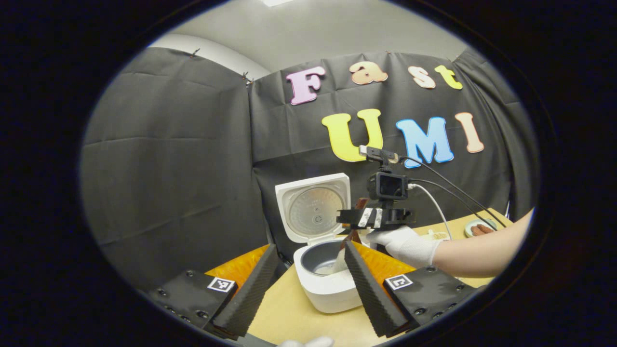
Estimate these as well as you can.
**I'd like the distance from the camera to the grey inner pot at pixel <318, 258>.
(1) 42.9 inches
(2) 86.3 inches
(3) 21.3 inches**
3

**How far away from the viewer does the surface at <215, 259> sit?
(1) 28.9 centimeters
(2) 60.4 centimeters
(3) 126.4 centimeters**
2

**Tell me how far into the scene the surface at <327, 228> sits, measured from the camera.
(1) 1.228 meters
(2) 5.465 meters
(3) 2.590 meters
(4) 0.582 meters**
4

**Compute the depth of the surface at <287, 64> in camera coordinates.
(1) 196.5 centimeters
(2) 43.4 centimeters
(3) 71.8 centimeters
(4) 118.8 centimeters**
1

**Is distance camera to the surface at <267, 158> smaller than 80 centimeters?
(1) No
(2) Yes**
1

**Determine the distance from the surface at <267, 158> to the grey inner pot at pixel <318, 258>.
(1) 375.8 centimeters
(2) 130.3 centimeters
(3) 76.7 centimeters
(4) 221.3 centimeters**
3

